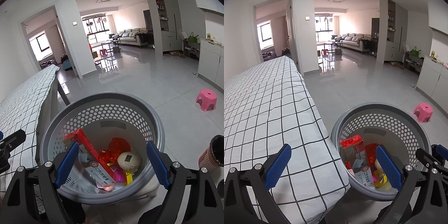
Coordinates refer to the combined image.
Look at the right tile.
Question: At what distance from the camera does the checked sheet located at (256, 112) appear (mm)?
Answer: Approx. 249 millimetres

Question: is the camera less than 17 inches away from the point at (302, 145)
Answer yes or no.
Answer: Yes

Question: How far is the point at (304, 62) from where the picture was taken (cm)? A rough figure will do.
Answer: Approx. 207 centimetres

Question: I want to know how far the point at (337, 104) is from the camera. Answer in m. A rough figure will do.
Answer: Approx. 1.46 metres

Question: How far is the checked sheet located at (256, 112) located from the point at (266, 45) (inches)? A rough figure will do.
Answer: Approx. 251 inches

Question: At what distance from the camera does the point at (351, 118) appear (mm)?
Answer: Approx. 289 millimetres

